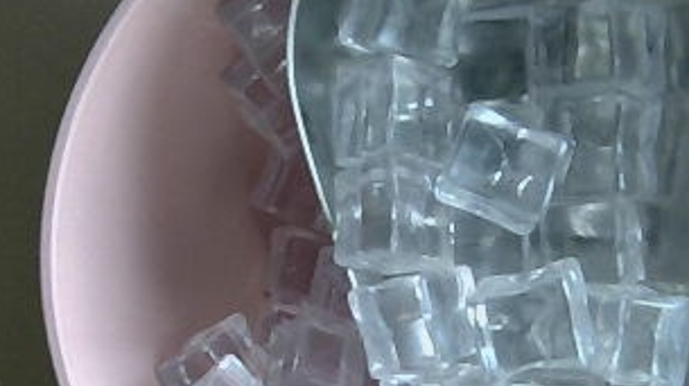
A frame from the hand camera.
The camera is 32.9 cm above the work surface.
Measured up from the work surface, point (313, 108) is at 8.5 cm.
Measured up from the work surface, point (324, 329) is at 6.2 cm.
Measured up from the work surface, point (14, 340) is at 0.0 cm.
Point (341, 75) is 8.6 cm above the work surface.
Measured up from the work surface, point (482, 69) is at 8.1 cm.
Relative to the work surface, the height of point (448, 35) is 8.6 cm.
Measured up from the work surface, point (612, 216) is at 8.7 cm.
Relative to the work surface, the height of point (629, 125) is 8.7 cm.
